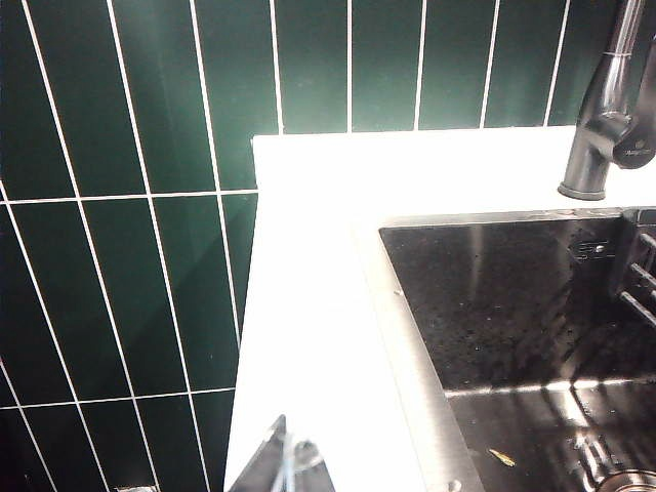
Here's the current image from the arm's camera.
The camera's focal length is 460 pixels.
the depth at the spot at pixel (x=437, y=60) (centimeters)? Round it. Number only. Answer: 50
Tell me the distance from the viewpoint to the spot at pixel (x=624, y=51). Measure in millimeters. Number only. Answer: 430
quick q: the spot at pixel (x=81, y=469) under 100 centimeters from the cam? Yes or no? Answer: yes
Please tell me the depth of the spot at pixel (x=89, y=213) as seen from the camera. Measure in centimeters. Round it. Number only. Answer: 53
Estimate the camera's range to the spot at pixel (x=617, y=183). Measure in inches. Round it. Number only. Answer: 21
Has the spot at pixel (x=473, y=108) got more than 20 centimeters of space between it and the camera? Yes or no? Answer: yes
